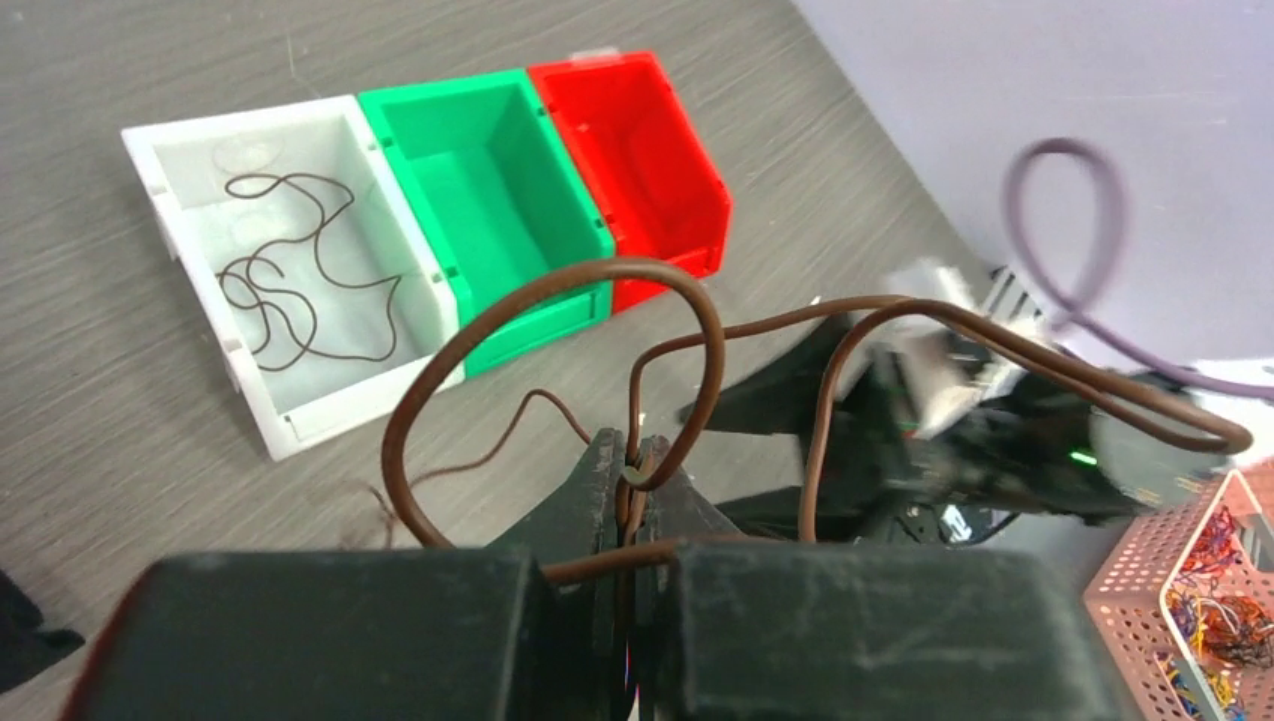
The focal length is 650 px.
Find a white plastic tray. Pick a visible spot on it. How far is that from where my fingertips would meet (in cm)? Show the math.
Where the fingertips would meet: pixel (625, 442), depth ≈ 14.9 cm
White plastic tray: pixel (268, 138), depth ≈ 37.0 cm
Forward = object depth - fingertip depth = 37.0 - 14.9 = 22.1 cm
Right of the fingertips ≈ -20.9 cm
Down from the fingertips ≈ -14.8 cm
Distance = √(forward² + right² + down²) = √(22.1² + (-20.9)² + (-14.8)²) = 33.8 cm
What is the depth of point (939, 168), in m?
0.79
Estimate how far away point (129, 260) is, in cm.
37.8
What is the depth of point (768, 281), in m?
0.62
